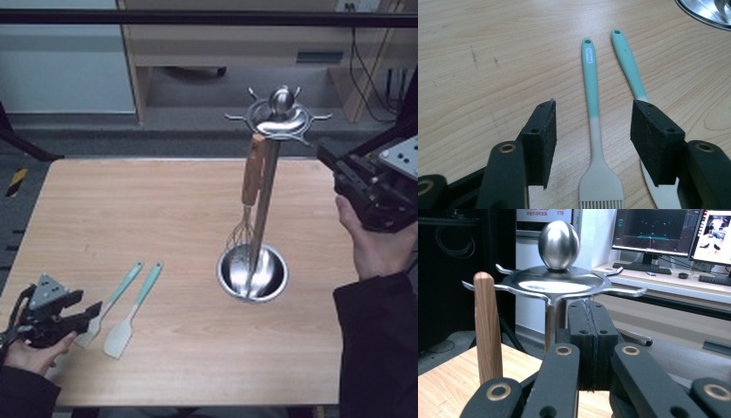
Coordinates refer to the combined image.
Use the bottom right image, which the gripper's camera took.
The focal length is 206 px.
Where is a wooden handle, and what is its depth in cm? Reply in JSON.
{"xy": [485, 328], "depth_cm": 15.9}
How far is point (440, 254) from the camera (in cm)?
139.6
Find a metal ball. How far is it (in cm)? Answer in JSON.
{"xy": [559, 243], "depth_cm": 14.4}
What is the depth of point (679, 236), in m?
1.486
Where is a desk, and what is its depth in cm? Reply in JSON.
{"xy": [698, 292], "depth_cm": 117.6}
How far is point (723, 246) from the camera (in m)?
1.363
